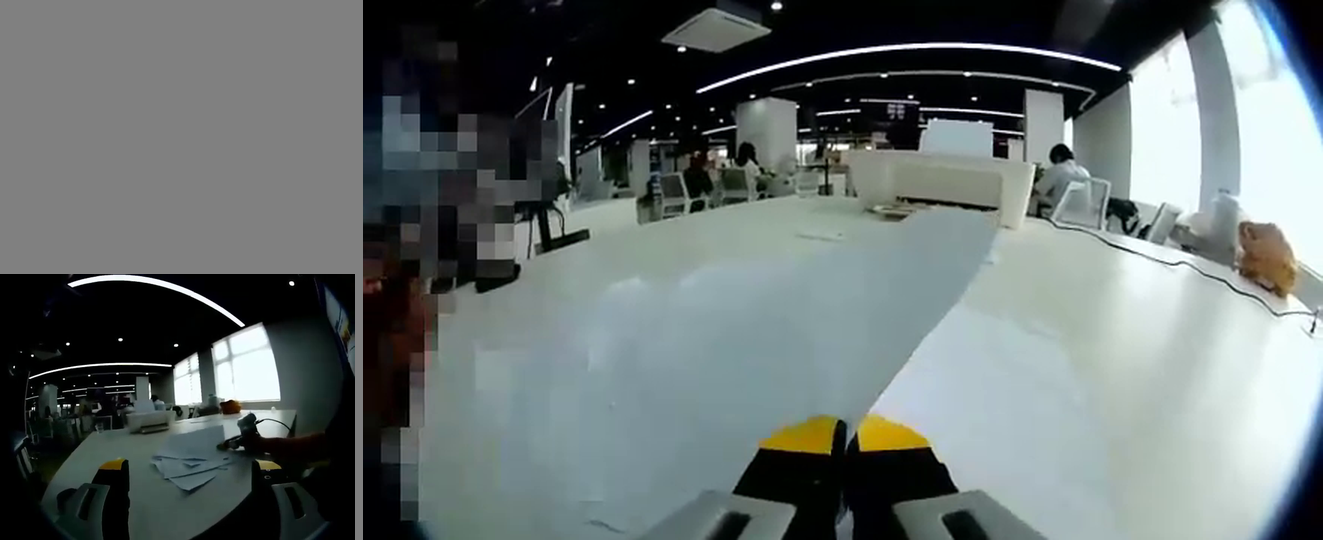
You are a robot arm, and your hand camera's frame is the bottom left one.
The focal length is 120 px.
- Does the white table at <105, 446> appear deeper in the image than the white printer at <147, 421>? Answer yes or no.
- No
- How far is the surface at <193, 387> from me, looking through this camera?
- Around 414 cm
- The surface at <171, 375> and the surface at <166, 481>: which one is nearer to the camera?
- The surface at <166, 481>
- please estimate depth for the surface at <260, 331>
- Around 185 cm
- Of the surface at <237, 449> and the surface at <136, 494>, is the latter farther from the camera? Answer yes or no.
- No
- how far is the white printer at <147, 421> from the white table at <105, 446> in real life
- Around 44 cm
- Roughly how far is the surface at <214, 479> from the surface at <136, 494> in the actual scene?
- Around 20 cm
- Say the depth of the surface at <214, 479>.
- Around 26 cm
